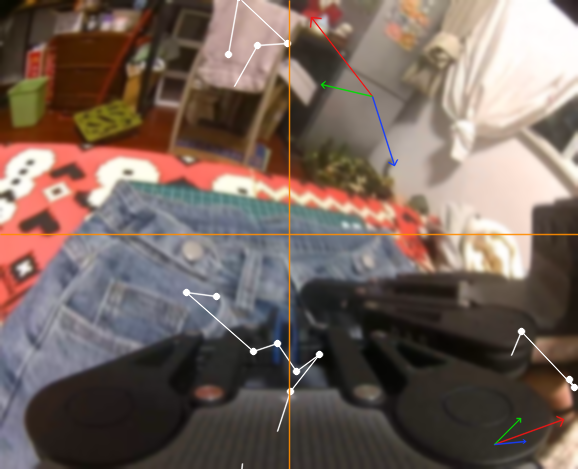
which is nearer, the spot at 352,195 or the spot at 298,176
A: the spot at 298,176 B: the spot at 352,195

B

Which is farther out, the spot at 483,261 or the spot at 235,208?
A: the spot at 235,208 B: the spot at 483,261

B

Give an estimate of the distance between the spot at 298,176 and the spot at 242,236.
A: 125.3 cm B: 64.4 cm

A

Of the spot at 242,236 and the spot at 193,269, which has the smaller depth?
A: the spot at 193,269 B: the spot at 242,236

A

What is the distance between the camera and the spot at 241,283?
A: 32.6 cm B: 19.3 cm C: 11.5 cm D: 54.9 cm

B

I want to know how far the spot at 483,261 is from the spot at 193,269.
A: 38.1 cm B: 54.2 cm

A

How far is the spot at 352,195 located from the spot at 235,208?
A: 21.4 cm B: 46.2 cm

A

